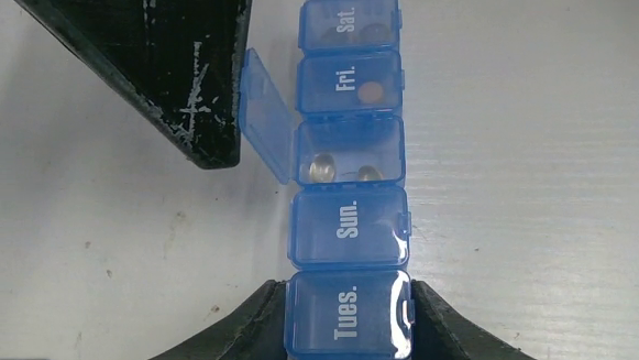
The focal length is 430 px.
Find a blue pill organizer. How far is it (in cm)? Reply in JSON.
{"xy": [343, 23], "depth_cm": 16.6}
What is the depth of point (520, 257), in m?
0.155
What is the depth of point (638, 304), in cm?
14.5
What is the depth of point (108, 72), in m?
0.099
